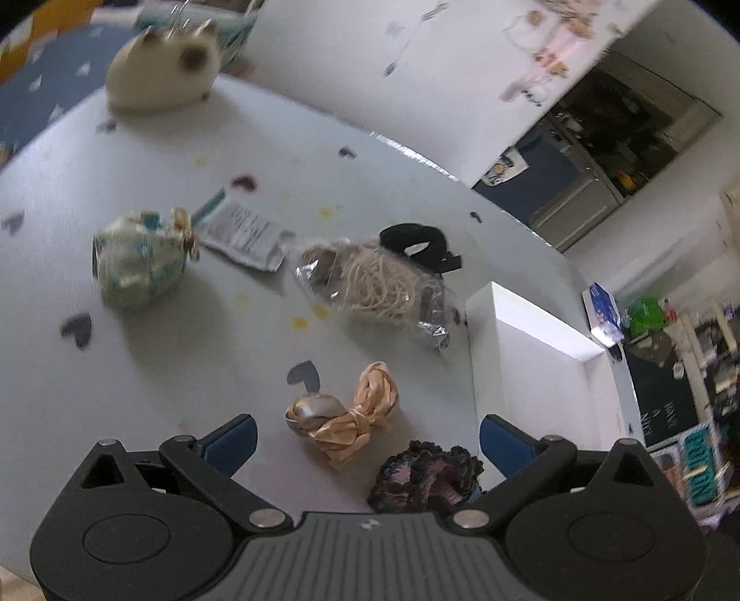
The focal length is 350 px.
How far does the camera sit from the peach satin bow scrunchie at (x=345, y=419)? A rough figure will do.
about 238 mm
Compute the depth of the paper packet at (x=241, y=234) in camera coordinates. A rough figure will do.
about 305 mm
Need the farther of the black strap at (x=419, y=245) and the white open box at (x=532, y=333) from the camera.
the white open box
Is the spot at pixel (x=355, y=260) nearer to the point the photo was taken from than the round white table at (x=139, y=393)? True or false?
false
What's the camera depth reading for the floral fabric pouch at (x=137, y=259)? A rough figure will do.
about 199 mm
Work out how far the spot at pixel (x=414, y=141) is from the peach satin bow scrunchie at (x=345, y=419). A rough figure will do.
about 1378 mm
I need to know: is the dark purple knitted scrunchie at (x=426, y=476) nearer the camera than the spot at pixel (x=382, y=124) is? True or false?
true
